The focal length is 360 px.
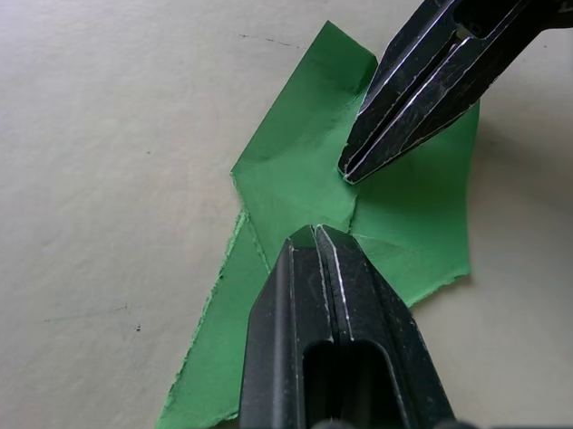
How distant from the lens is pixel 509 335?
104mm

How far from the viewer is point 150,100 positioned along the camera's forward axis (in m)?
0.126

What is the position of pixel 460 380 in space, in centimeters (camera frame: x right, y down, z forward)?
(4.7, 4.5, 9.6)

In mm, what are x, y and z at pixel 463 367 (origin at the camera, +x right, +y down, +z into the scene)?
(49, 43, 98)

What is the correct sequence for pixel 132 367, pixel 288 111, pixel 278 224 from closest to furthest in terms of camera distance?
pixel 132 367 < pixel 278 224 < pixel 288 111

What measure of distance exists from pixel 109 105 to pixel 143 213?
1.79 inches

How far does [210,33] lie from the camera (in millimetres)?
147

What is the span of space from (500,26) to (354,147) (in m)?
0.051

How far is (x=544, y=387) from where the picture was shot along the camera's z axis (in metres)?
0.099

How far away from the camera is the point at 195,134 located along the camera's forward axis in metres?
0.121

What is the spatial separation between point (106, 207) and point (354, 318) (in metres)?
0.080

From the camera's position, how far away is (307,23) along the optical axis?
158mm

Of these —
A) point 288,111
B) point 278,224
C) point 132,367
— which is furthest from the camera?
point 288,111

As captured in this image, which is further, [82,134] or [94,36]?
[94,36]

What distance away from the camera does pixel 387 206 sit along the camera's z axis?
11.7cm

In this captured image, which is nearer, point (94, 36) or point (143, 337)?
point (143, 337)

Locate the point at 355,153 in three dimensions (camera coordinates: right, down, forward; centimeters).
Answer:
(2.2, -2.0, 11.4)

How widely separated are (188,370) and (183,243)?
0.111 feet

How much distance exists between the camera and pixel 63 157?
0.110 meters

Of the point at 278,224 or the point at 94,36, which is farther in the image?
the point at 94,36

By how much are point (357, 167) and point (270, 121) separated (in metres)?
0.037

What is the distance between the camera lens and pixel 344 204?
0.367 feet

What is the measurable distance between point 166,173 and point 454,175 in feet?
0.330
